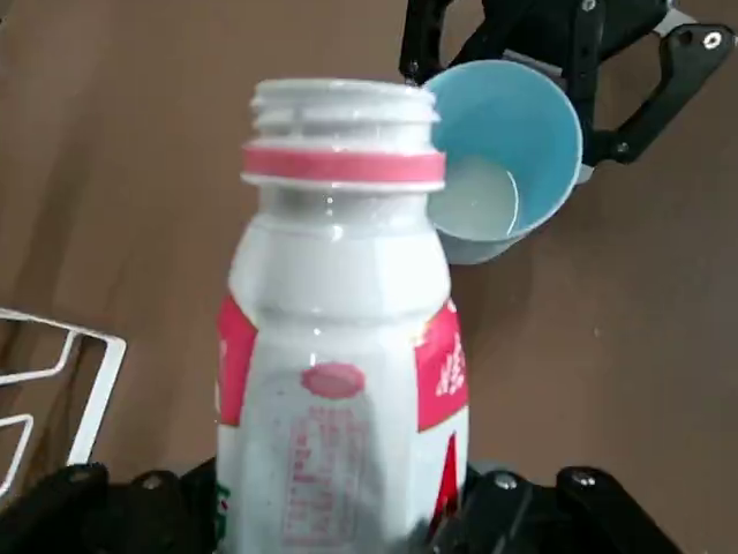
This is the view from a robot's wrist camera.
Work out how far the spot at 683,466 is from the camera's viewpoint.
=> 22.6 cm or so.
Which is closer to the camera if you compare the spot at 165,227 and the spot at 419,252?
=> That would be the spot at 419,252.
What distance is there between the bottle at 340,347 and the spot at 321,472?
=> Estimated: 2.4 cm.
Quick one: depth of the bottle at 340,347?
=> Roughly 7.6 cm.
